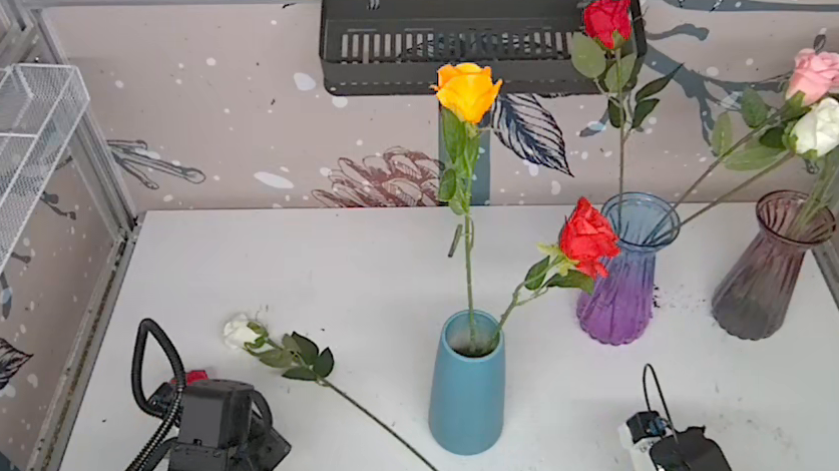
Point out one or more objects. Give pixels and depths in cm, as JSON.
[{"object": "teal ceramic vase", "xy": [466, 418], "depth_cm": 94.4}, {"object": "dark red rose flower", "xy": [603, 50], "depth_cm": 86.9}, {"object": "pink rose flower", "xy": [815, 76], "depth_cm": 77.5}, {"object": "orange rose flower", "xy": [463, 91], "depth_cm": 73.3}, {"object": "smoky pink glass vase", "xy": [754, 292], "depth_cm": 101.4}, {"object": "black hanging wire basket", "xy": [402, 42], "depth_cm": 110.4}]
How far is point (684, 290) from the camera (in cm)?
113.7
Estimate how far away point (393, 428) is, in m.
0.98
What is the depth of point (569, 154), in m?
1.22
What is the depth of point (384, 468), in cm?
94.9
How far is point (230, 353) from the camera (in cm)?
105.6
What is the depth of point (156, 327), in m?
0.69
